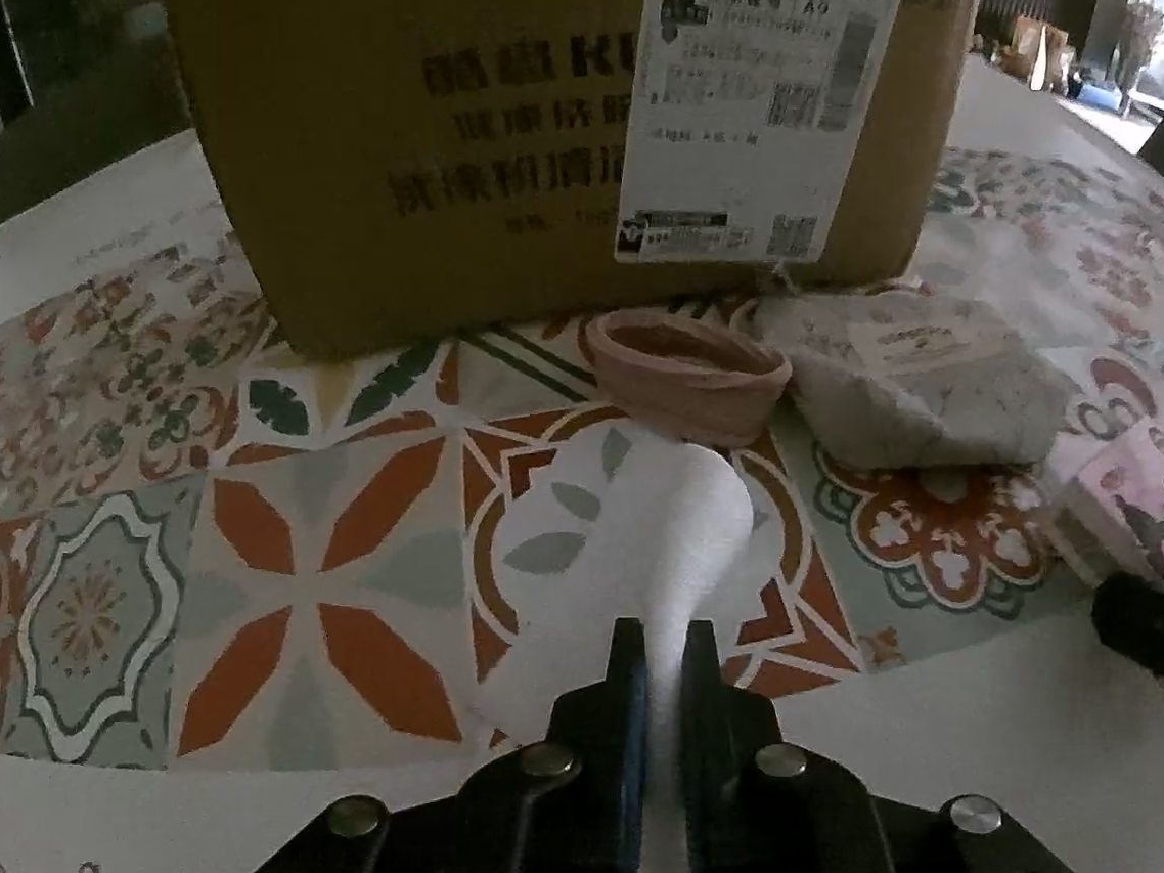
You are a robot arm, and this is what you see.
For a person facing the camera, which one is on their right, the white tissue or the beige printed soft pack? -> The white tissue.
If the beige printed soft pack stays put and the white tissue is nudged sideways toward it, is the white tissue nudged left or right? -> Right.
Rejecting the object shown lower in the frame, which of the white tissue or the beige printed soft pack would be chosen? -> The beige printed soft pack.
